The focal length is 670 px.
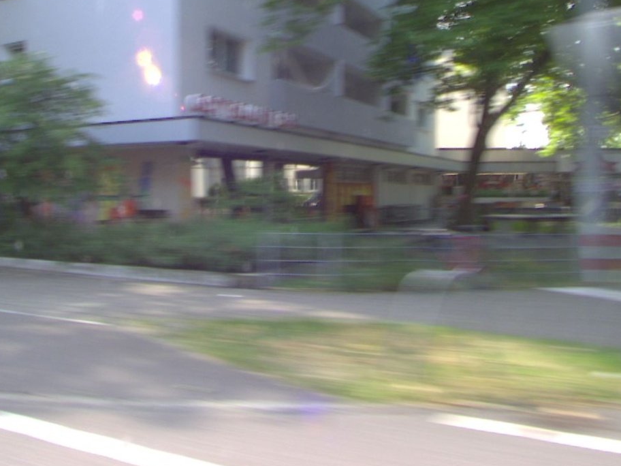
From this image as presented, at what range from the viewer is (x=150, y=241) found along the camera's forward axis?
10919 mm

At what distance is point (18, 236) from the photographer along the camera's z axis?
1247cm

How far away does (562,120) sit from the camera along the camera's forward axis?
37.5 meters

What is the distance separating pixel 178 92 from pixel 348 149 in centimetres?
794

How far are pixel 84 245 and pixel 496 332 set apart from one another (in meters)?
7.23

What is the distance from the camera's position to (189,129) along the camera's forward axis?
1547 centimetres

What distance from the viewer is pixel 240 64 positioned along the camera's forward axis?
21.5 metres

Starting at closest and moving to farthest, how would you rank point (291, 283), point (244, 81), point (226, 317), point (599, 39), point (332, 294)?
1. point (599, 39)
2. point (226, 317)
3. point (332, 294)
4. point (291, 283)
5. point (244, 81)

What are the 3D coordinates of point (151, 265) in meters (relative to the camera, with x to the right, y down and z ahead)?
(-2.72, 0.54, 11.18)

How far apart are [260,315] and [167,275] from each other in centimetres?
312

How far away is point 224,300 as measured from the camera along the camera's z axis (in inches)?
363

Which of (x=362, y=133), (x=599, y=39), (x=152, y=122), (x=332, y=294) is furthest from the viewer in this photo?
(x=362, y=133)

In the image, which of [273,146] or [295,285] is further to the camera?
[273,146]

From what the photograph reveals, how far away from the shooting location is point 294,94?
23342 mm

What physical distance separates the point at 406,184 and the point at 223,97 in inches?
717

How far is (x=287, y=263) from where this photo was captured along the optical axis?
11328mm

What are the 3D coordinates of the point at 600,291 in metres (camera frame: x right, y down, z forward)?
(4.49, 0.88, 11.23)

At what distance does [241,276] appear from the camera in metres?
10.1

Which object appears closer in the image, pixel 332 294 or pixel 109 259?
pixel 332 294

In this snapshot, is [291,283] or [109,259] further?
[109,259]

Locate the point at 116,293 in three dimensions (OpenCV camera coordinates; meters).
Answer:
(-2.84, 0.87, 9.55)

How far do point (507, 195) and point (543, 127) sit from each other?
5.48 m

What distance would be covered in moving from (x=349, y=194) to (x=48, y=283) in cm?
1947
